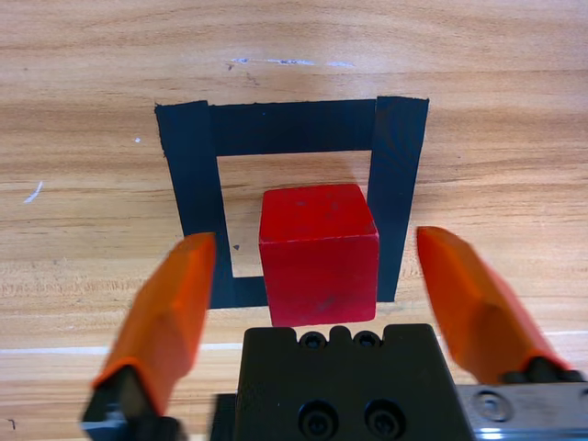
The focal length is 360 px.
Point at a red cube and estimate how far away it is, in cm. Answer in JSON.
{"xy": [319, 241], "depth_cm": 11.3}
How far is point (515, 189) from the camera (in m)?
0.156
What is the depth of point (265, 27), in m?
0.122
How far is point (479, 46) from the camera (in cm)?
12.6
